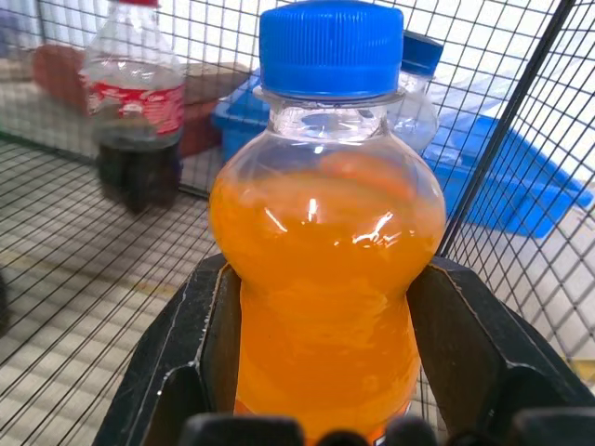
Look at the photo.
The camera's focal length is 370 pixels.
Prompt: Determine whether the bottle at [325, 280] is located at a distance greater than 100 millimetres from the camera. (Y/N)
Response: N

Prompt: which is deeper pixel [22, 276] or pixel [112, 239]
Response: pixel [112, 239]

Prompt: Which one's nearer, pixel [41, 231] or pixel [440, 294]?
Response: pixel [440, 294]

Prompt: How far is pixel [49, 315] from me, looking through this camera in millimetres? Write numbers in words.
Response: two hundred two millimetres

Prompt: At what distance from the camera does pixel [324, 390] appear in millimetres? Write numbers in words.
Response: ninety-five millimetres

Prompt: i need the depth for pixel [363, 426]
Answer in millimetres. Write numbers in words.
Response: ninety-seven millimetres

